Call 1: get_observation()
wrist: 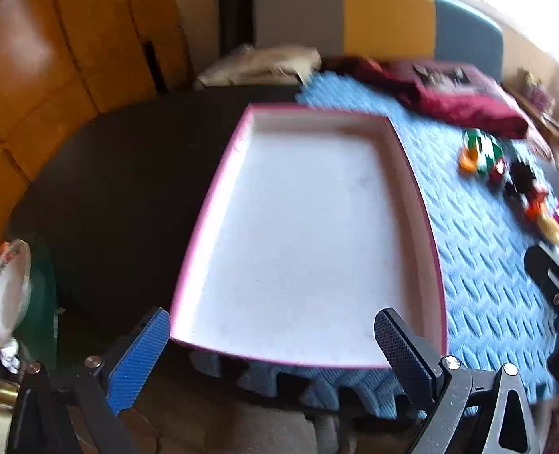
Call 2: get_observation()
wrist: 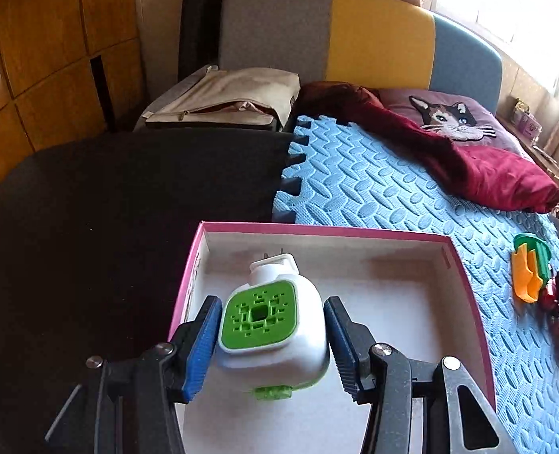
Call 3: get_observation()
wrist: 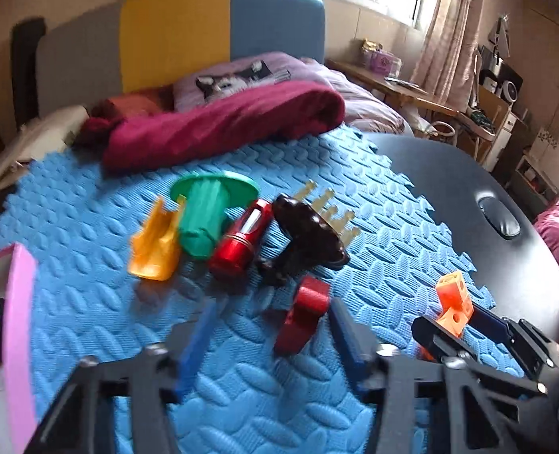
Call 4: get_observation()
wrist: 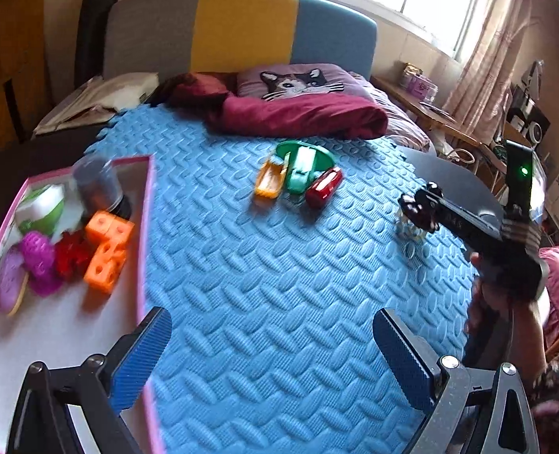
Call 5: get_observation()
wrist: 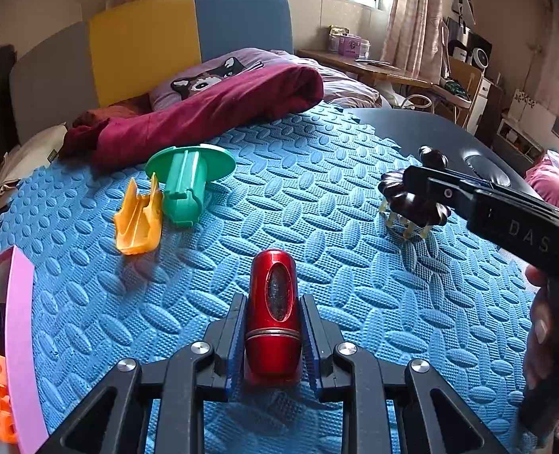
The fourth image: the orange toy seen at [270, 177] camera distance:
26.2 cm
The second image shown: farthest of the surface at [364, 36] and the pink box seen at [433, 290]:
The surface at [364, 36]
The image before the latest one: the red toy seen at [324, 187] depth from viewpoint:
25.7 cm
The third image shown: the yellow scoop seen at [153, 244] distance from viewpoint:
15.1 cm
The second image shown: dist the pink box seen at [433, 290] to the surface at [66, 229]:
37.8 cm
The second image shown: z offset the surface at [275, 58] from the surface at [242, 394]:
56.7 cm
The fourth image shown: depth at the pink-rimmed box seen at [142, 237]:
16.3 cm
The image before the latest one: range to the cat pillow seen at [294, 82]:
67.6 cm
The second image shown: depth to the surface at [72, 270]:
17.8 cm
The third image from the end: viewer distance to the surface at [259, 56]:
62.9 cm
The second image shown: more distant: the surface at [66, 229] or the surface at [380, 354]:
The surface at [66, 229]
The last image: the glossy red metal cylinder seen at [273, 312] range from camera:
10.5 cm
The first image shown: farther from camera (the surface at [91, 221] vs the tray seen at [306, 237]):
The surface at [91, 221]
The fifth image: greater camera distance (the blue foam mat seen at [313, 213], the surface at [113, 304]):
The blue foam mat seen at [313, 213]
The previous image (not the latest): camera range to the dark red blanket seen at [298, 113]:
36.6 cm
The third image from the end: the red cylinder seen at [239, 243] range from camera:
15.4 cm
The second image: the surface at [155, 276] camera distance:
18.2 cm
